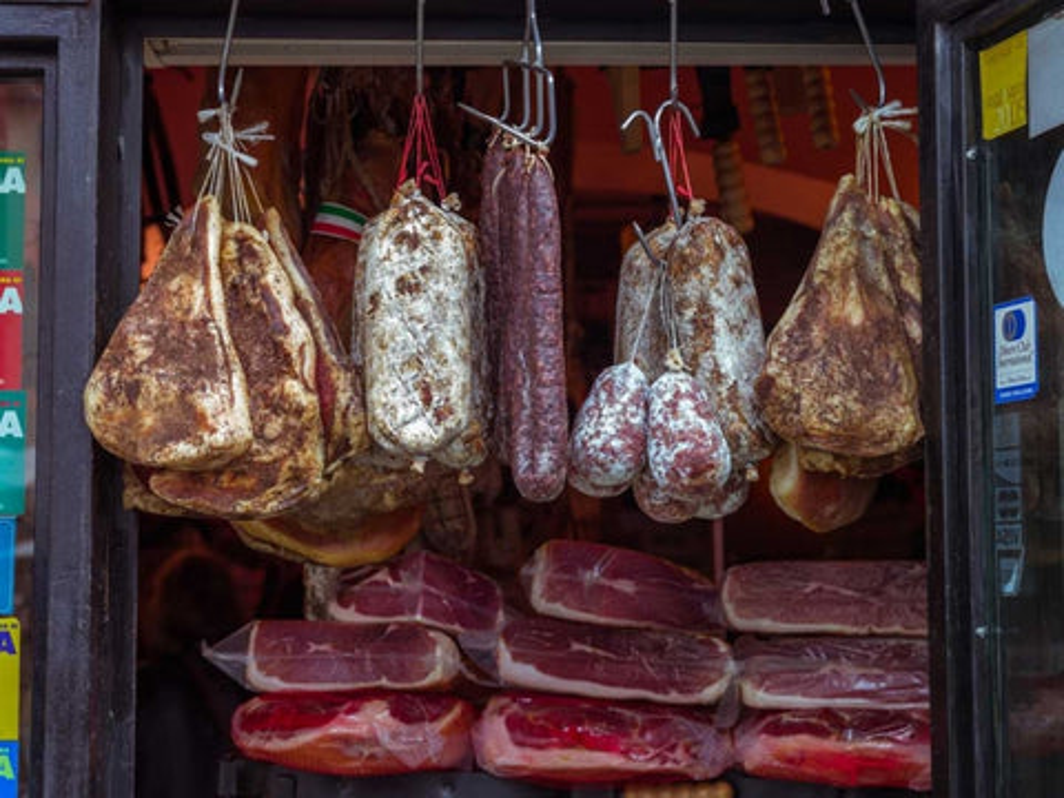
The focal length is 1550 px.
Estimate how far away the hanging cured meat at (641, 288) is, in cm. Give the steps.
Edge pixels: (663, 224), (650, 381)
Actual size ~ 36.4 cm
Apparent size = sqrt((663 - 650)**2 + (381 - 224)**2) = 158 px
Distance = focal length * actual size / apparent size = 1550 * 36.4 / 158 = 357.1 cm
